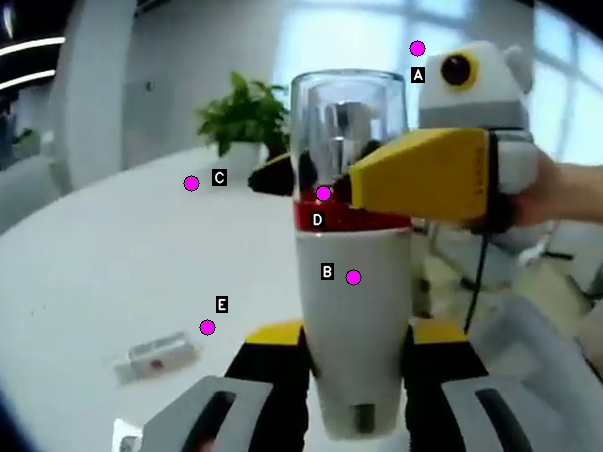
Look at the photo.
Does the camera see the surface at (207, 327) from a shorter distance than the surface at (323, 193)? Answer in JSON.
{"result": false}

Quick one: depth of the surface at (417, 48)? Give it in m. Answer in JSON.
{"result_m": 1.544}

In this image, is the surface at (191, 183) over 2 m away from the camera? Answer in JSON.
{"result": false}

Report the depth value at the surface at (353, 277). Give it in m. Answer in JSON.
{"result_m": 0.074}

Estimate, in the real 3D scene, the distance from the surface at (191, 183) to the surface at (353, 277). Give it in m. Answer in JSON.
{"result_m": 0.872}

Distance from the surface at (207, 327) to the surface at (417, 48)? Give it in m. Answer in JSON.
{"result_m": 2.258}

